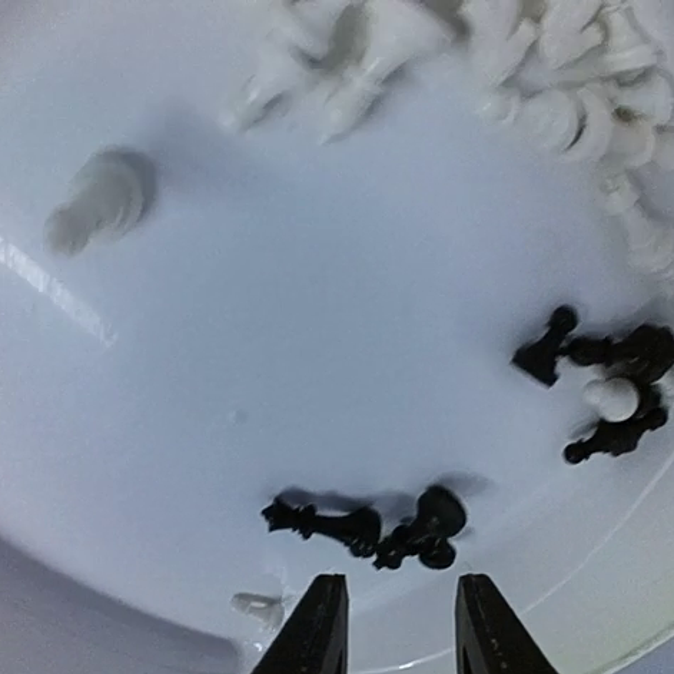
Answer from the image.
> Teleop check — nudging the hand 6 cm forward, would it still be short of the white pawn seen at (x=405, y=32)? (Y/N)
N
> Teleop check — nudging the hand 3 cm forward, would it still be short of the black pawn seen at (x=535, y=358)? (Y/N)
Y
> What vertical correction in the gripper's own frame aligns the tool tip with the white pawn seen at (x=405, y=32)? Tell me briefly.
Go 11.1 cm up.
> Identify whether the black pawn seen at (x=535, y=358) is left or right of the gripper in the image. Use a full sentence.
Relative to the end effector, the black pawn seen at (x=535, y=358) falls on the right.
